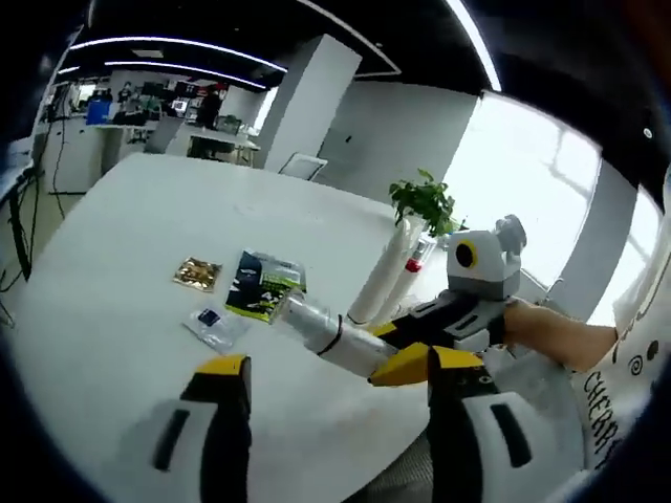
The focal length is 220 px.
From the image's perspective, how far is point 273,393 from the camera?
0.594ft

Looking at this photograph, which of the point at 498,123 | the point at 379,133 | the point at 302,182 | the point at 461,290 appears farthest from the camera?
the point at 379,133

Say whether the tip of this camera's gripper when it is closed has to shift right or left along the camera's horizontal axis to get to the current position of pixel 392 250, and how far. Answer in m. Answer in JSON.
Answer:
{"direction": "right", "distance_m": 0.062}

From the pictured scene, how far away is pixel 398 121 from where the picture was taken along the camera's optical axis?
2707 mm

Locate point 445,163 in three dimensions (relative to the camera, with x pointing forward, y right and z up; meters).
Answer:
(2.318, 1.276, 1.052)

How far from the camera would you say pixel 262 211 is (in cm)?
57.6

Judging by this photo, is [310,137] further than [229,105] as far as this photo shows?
No

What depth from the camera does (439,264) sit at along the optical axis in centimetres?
87.4

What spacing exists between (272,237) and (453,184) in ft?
8.22

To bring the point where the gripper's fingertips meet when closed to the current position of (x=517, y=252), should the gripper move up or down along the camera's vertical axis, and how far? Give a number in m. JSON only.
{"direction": "up", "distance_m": 0.049}

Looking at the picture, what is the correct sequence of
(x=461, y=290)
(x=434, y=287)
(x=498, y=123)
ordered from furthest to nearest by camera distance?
(x=498, y=123) → (x=434, y=287) → (x=461, y=290)

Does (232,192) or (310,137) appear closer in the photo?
(232,192)

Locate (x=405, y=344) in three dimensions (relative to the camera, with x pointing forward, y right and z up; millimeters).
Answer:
(181, 59, -84)

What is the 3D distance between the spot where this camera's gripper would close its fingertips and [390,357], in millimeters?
53

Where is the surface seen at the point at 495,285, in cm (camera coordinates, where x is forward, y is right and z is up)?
(15.9, 13.8, -3.1)

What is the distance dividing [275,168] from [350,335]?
117.40 inches

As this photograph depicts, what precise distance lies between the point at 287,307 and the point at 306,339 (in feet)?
0.08

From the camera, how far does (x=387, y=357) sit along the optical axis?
146 mm

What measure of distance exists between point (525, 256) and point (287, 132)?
3.20m

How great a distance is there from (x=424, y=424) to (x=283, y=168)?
4.305ft

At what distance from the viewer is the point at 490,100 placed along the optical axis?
71.05 inches

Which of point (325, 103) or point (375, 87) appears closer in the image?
point (325, 103)

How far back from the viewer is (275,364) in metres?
0.21

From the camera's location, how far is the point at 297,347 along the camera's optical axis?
249mm

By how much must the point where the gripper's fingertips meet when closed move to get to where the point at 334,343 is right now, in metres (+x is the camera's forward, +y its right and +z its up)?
(0.011, 0.000, -0.010)

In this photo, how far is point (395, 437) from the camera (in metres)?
0.17

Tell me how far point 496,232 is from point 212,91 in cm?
471.0
